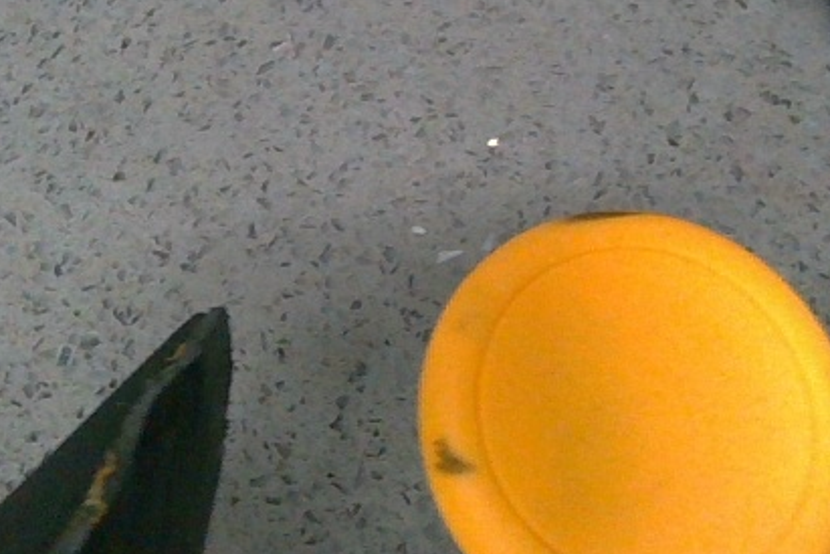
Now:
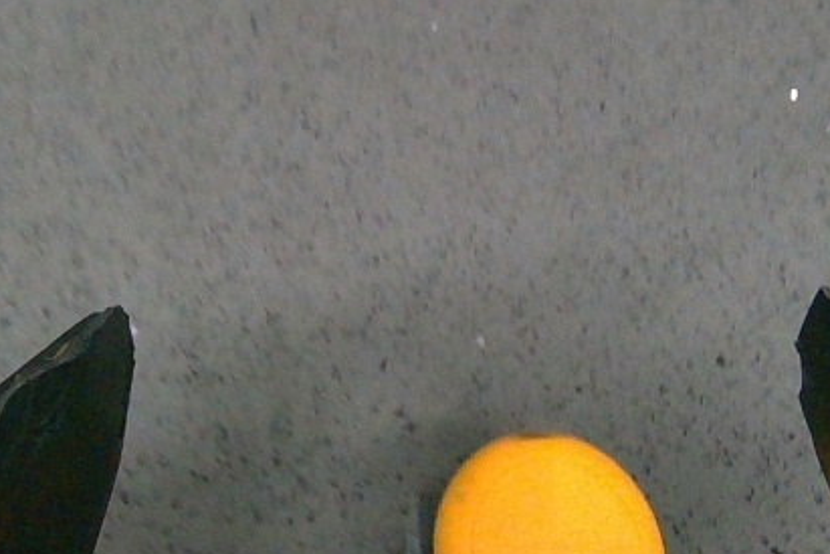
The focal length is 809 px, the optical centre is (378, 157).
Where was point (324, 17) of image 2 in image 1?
out of view
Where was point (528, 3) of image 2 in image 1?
out of view
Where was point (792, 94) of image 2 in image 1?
out of view
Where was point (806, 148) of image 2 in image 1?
out of view
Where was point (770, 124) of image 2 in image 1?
out of view
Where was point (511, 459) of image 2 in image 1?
moved
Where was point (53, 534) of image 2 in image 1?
on the gripper
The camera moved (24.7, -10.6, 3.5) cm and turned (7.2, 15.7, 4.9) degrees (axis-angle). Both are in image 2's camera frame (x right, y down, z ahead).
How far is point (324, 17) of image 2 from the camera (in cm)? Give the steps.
In image 1: out of view, so can't triangulate
Depth by eye ≈ 29.1 cm
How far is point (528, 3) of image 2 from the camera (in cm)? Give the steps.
In image 1: out of view, so can't triangulate
Depth by eye ≈ 30.8 cm
